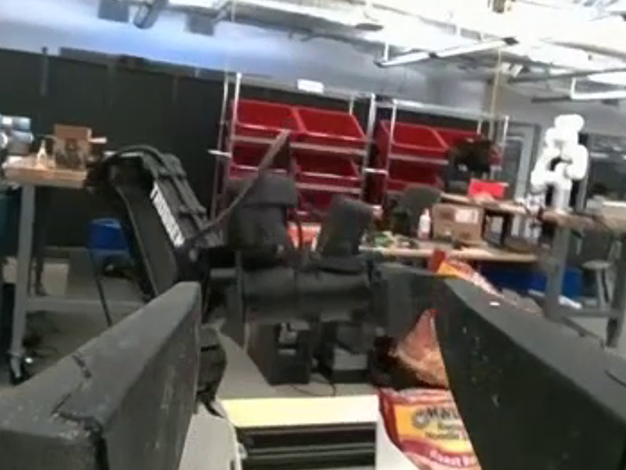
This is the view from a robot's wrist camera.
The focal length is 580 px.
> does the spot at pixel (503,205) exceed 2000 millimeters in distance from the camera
yes
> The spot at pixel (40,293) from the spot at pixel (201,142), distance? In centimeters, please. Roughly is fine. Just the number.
196
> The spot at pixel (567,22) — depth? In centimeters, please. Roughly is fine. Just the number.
507
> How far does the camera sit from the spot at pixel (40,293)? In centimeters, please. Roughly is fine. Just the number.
275
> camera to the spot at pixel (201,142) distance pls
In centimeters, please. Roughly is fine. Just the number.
437
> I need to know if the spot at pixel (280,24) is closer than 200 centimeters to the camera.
no
